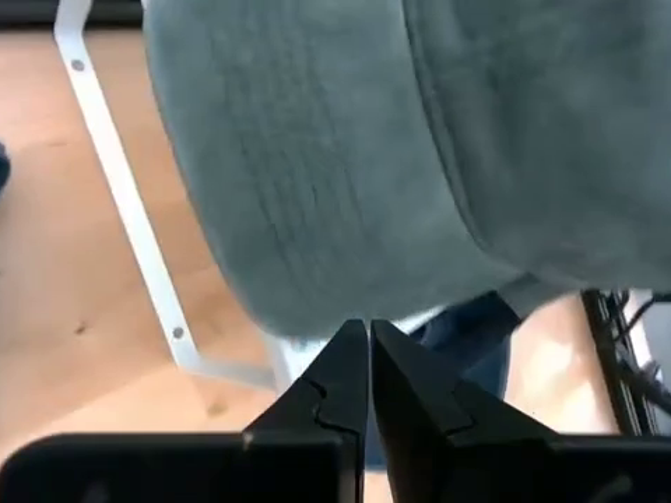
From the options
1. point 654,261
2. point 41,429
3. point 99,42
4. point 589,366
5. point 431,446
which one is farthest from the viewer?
point 589,366

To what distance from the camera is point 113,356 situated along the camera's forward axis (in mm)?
258

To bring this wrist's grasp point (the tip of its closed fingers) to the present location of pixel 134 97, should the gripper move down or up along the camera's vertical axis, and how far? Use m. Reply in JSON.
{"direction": "up", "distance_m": 0.119}

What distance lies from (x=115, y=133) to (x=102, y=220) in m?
0.06

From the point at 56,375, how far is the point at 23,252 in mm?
69

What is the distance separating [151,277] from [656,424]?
2.629 ft

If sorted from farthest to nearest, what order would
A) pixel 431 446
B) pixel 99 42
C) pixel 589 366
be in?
pixel 589 366, pixel 99 42, pixel 431 446

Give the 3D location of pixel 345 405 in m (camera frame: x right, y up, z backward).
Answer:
(0.001, -0.022, -0.065)

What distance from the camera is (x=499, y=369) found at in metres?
0.40

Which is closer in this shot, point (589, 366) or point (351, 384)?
point (351, 384)

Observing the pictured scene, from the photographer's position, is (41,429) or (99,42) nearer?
(41,429)

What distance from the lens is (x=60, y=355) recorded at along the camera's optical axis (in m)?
0.24

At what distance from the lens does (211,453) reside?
1.38 inches

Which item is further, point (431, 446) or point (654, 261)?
point (654, 261)

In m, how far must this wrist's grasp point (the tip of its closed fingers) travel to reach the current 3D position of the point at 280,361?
0.08

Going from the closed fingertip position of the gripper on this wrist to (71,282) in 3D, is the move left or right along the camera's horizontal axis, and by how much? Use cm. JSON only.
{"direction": "left", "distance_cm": 15.5}

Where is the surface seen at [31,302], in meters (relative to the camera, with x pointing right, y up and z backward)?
(-0.163, -0.027, -0.236)

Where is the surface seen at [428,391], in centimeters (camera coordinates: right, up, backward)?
(1.4, -2.2, -7.0)

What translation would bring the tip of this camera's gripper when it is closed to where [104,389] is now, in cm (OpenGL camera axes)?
(-13.9, -5.8, -14.3)

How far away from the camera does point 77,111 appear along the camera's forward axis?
0.26 meters

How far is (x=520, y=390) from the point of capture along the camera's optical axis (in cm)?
52.5

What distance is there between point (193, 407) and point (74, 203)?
143mm

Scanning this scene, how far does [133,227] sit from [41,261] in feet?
0.17

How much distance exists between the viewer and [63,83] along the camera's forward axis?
0.853 ft

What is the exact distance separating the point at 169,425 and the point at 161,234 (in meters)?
0.12

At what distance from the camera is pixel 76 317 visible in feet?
0.81

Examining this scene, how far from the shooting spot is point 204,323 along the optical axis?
29.5 cm
